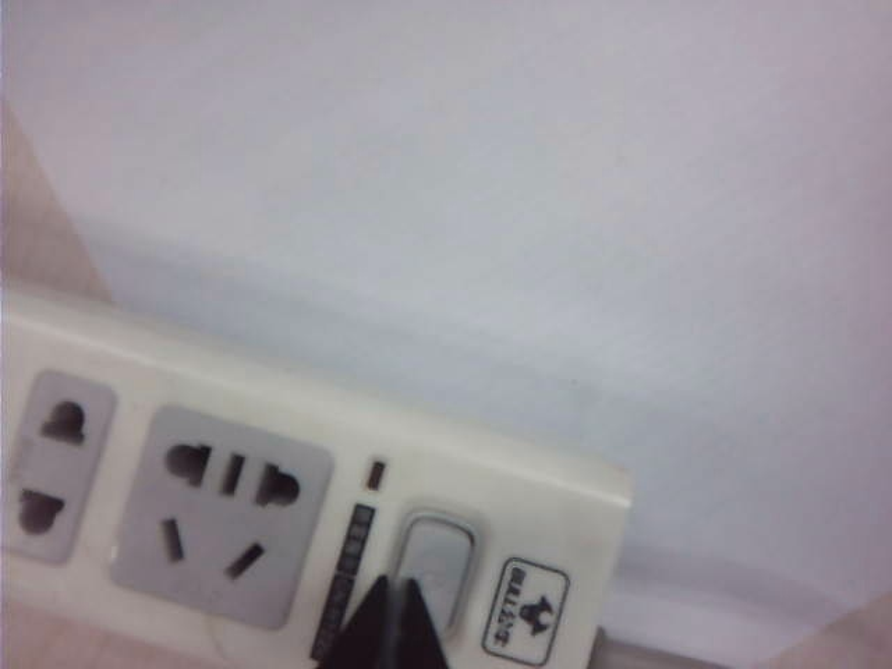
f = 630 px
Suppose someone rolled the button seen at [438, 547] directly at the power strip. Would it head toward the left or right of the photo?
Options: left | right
left
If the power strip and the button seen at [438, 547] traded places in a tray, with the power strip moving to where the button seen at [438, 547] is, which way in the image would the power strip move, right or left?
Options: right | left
right
